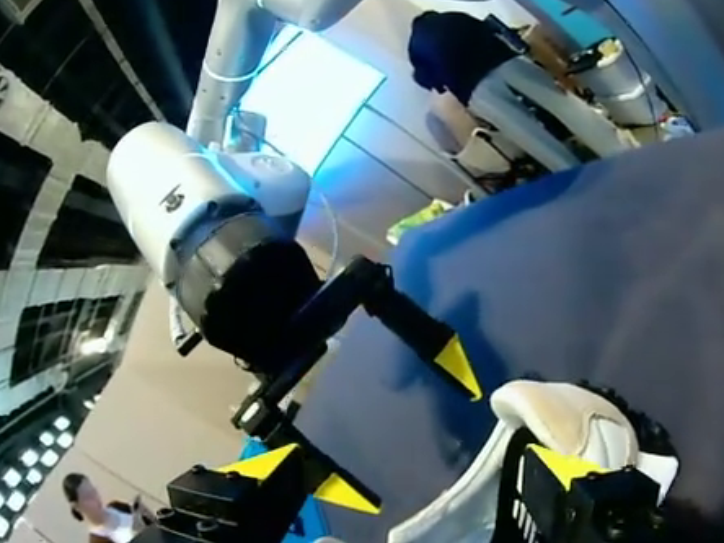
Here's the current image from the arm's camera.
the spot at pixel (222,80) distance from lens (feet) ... 1.5
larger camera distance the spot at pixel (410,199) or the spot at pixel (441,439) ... spot at pixel (410,199)
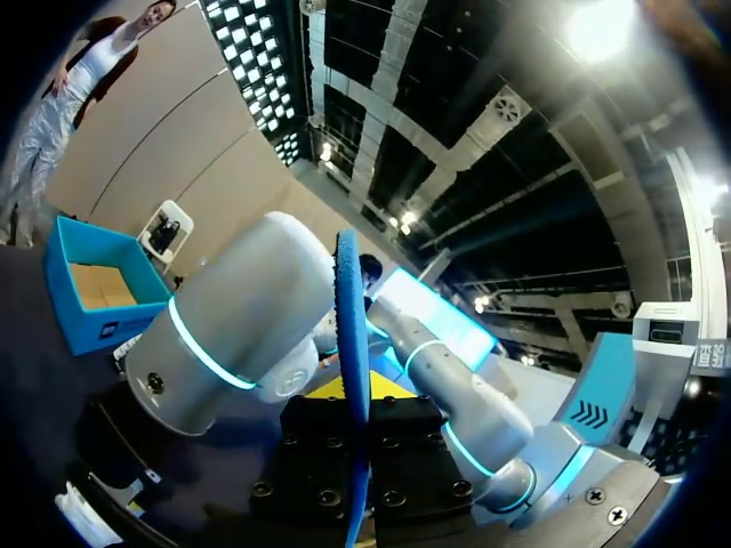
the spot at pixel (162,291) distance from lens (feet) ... 1.8
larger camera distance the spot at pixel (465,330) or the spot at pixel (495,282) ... spot at pixel (495,282)
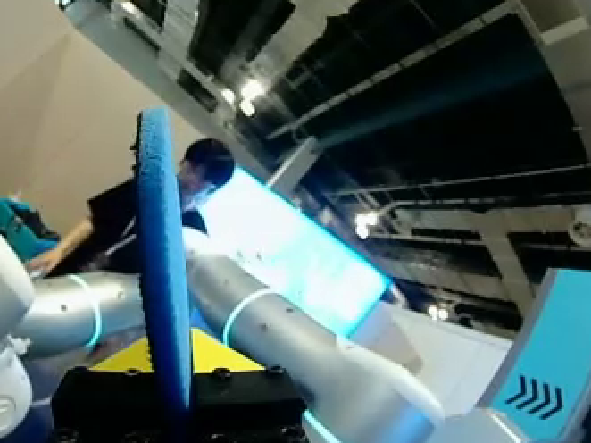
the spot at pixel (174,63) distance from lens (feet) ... 26.3
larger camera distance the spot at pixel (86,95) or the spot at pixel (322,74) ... spot at pixel (322,74)
